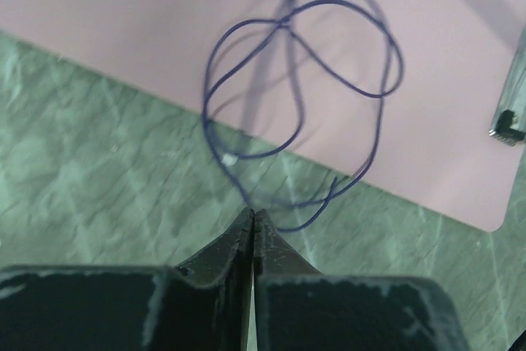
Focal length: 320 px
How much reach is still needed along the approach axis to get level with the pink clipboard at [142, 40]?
2.4 inches.
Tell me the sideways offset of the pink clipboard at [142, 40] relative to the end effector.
Left 2.1 inches.
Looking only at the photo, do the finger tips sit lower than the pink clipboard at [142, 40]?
Yes.
